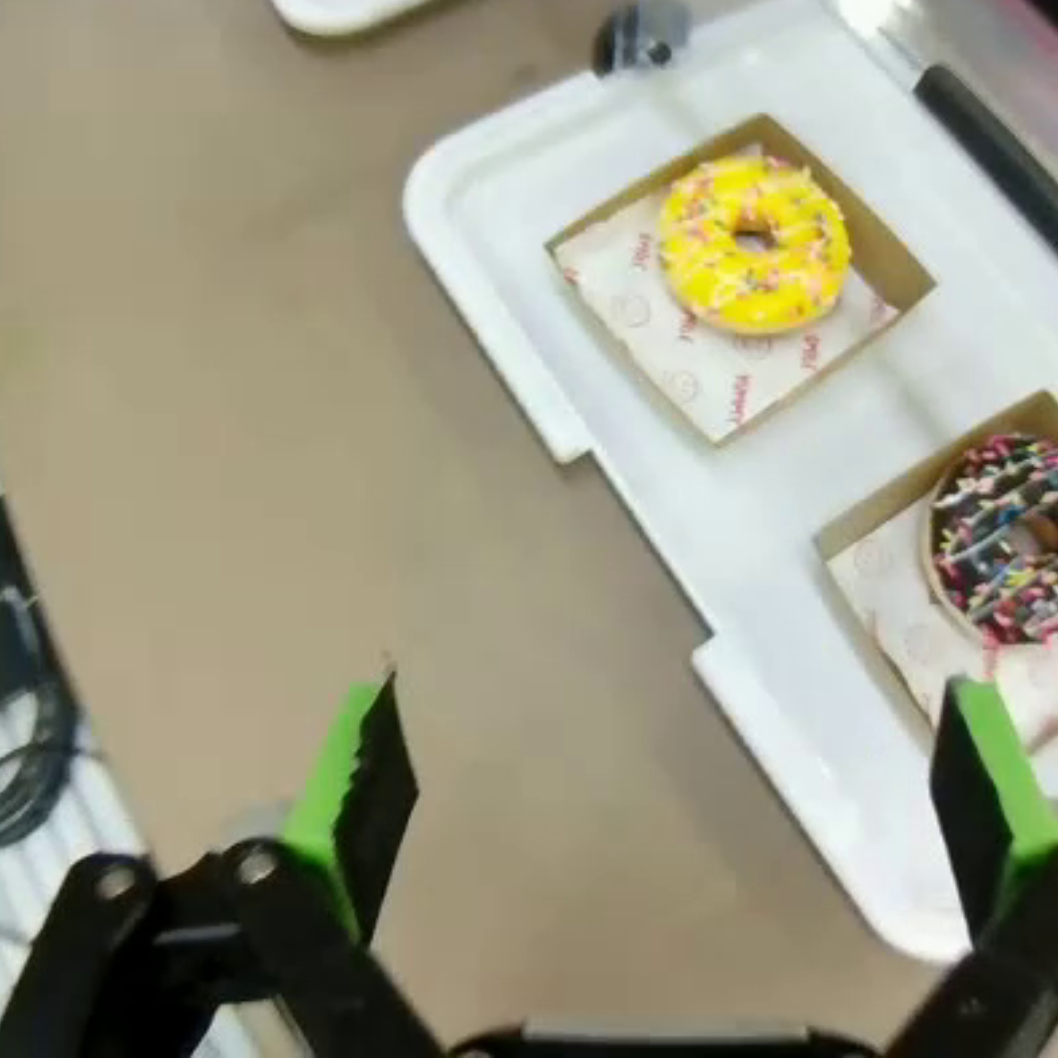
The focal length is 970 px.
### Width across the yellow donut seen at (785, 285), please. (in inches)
3.5

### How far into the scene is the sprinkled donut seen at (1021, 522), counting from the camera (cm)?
40.6

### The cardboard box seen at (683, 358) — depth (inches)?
18.0

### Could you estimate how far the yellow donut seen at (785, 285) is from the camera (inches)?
17.3

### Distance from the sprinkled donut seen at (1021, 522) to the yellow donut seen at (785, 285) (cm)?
15.2

